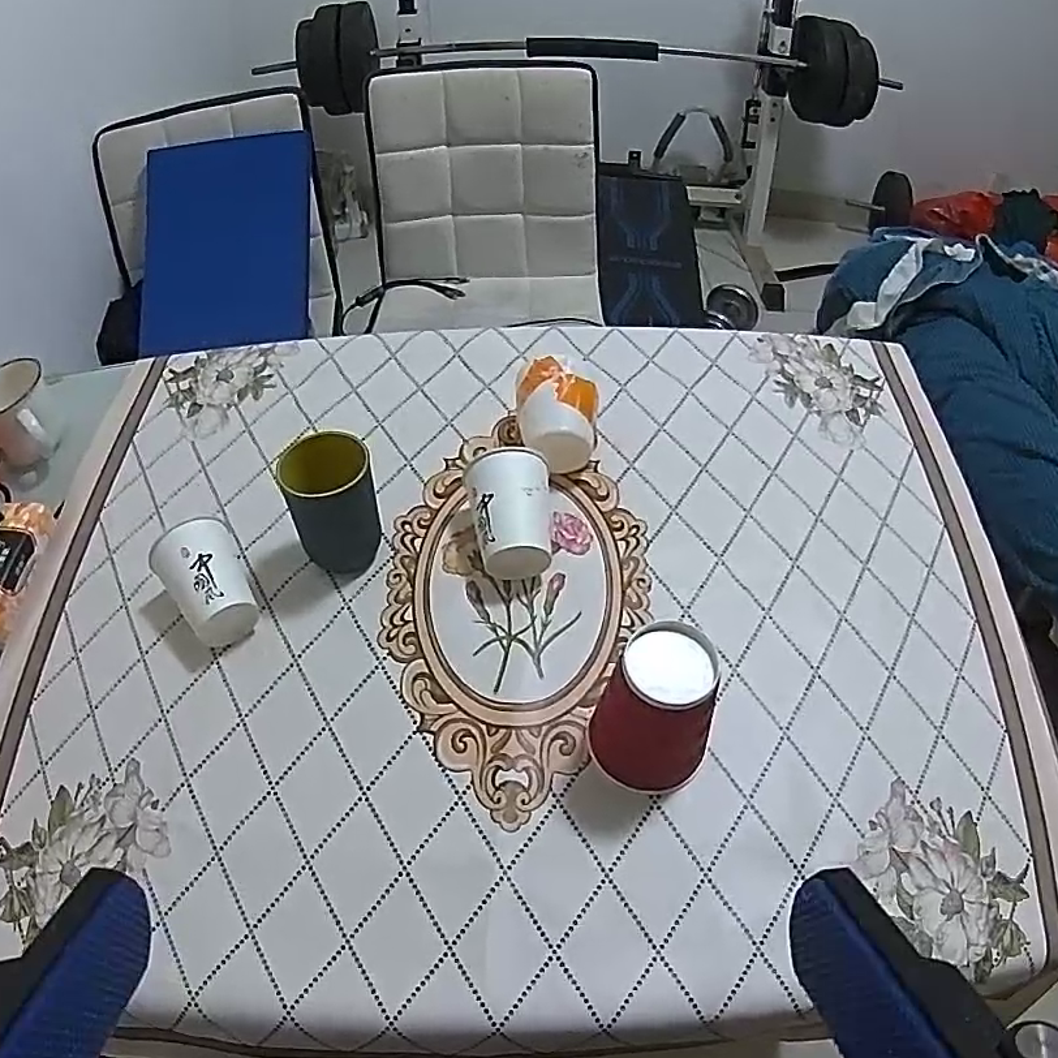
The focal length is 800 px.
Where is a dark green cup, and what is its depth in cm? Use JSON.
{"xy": [328, 498], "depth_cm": 55.4}
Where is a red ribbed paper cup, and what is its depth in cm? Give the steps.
Pixel: (653, 712)
Opposite edges: (605, 687), (710, 727)
Size in pixels = sqrt((710 - 605)**2 + (727 - 687)**2) = 112 px
Actual size ~ 6.9 cm
Depth = focal length * actual size / size in pixels = 800 * 6.9 / 112 = 49.3 cm
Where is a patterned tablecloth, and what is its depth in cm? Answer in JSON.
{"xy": [328, 864], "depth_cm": 51.1}
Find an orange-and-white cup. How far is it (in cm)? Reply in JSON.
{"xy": [555, 409], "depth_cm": 63.7}
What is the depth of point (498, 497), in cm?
59.7
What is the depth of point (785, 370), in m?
0.750
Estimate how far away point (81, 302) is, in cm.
115.4
